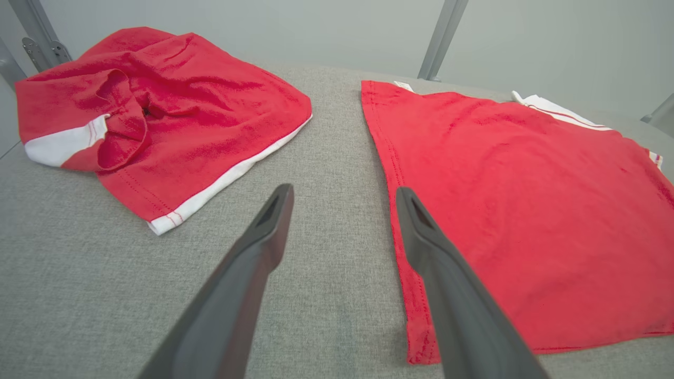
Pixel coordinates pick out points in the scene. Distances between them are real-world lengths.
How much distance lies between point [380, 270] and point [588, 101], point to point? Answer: 110.8 centimeters
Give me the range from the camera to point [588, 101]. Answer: 83.7 centimeters
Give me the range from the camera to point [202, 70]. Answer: 25.8 centimeters
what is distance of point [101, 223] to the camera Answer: 17.3 centimeters
